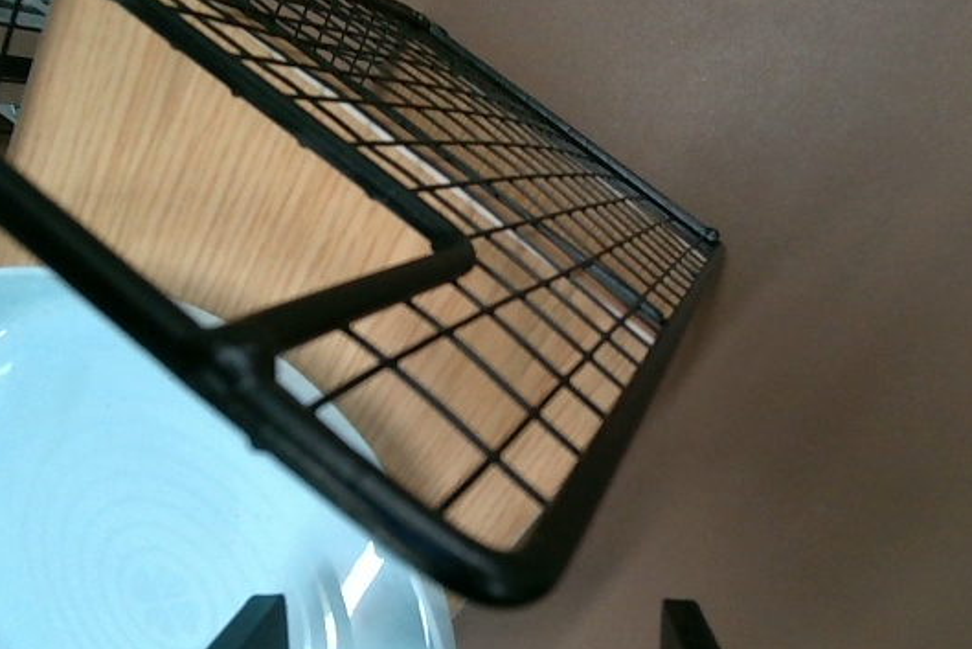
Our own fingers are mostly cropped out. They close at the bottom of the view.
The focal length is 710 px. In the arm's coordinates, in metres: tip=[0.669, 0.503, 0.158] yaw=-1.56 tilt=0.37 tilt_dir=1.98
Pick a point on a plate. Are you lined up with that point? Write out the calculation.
Plate: pixel (103, 546)
Going straight down, the gripper lands at: (481, 622)
Error right in the image ≈ -0.109 m
Error up in the image ≈ 0.004 m
Image right, in the arm's axes = (cos(yaw), sin(yaw)) = (cos(-1.56), sin(-1.56)) = (0.011, -1.000)
Image up, in the arm's axes = (-sin(yaw), cos(yaw)) = (1.000, 0.011)
Move = error right × image right + error up × image up = -0.109 × (0.011, -1.000) + 0.004 × (1.000, 0.011) = (0.003, 0.109) m
New position = tip + move = (0.669, 0.503) + (0.003, 0.109) = (0.672, 0.612) m
Length of the move = √(0.003² + 0.109²) = 0.109 m
Lined up (within 0.02 m)? 0.109 ≥ 0.02, so no
